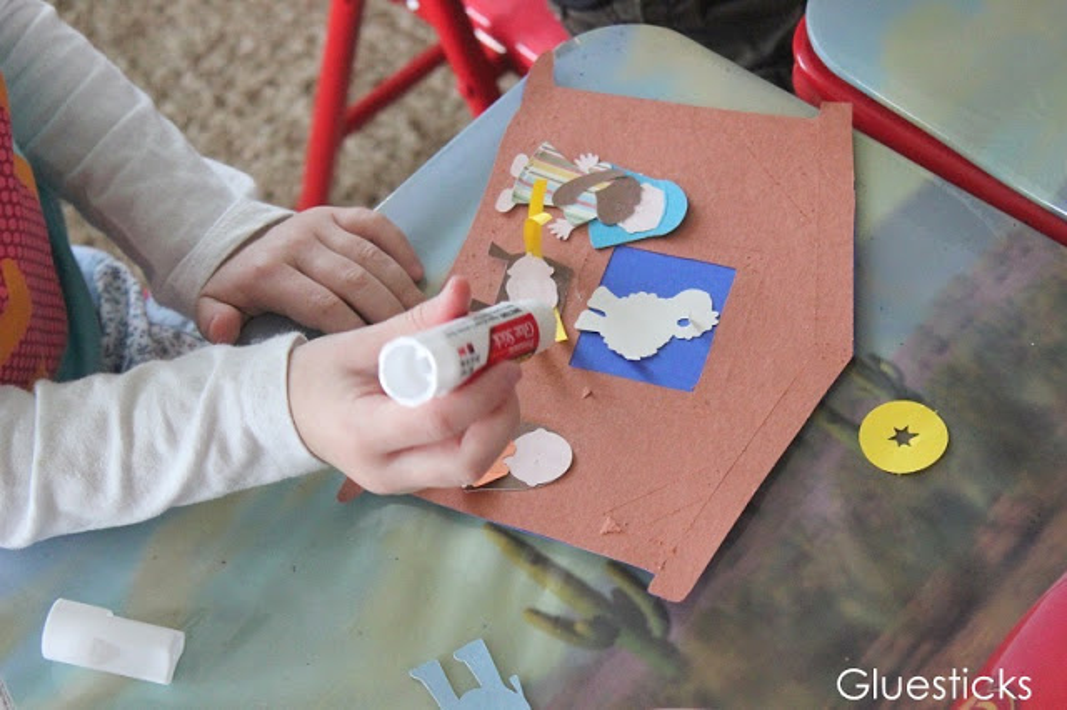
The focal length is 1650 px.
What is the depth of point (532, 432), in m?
0.721
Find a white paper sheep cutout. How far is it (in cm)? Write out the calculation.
Position in the image: (646, 320)
Endpoints: (574, 324), (717, 315)
Span in the image = sqrt((717 - 574)^2 + (324 - 315)^2) = 143 px
True span ≈ 6.4 cm
Depth = focal length * true span / span in the image = 1650 * 6.4 / 143 = 73.8 cm
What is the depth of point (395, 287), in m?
0.778
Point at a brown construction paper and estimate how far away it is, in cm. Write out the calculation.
Position in the image: (757, 345)
Endpoints: (627, 560), (727, 115)
Span in the image = sqrt((727 - 627)^2 + (560 - 115)^2) = 456 px
True span ≈ 20.2 cm
Depth = focal length * true span / span in the image = 1650 * 20.2 / 456 = 73.1 cm
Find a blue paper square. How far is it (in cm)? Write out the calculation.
Position in the image: (664, 285)
Endpoints: (626, 377), (687, 259)
Span in the image = sqrt((687 - 626)^2 + (377 - 259)^2) = 133 px
True span ≈ 6.0 cm
Depth = focal length * true span / span in the image = 1650 * 6.0 / 133 = 74.4 cm
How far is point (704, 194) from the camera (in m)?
0.774
